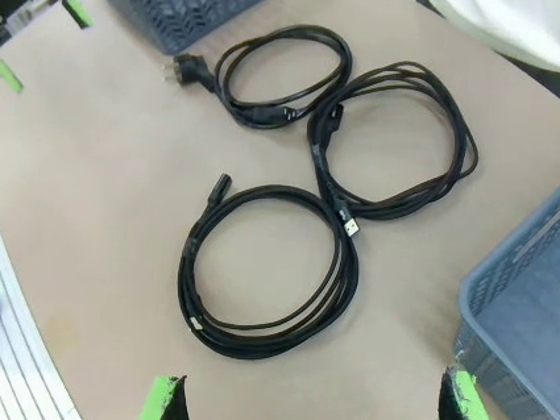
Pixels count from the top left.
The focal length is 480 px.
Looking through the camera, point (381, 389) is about 36.5 cm away.
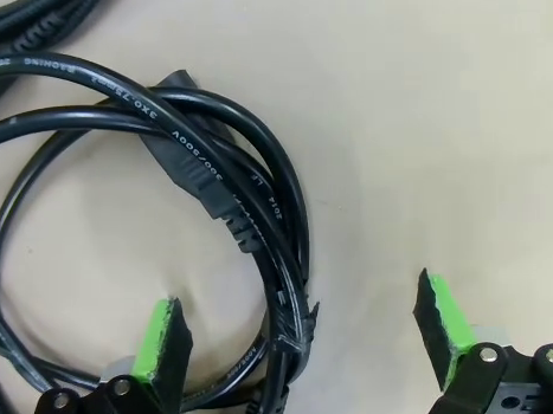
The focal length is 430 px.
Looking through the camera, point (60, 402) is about 9.2 cm away.
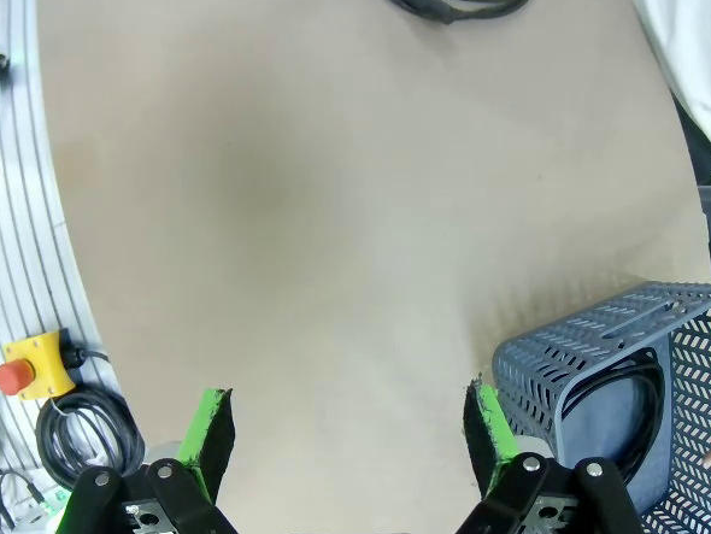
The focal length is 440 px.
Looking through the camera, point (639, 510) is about 37.5 cm away.
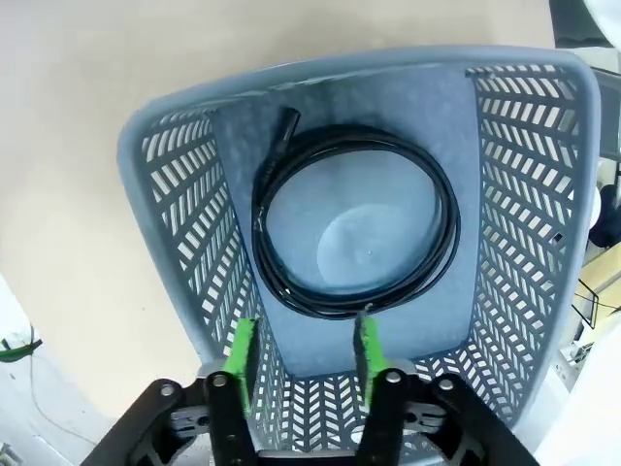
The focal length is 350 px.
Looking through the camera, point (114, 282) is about 29.7 cm away.
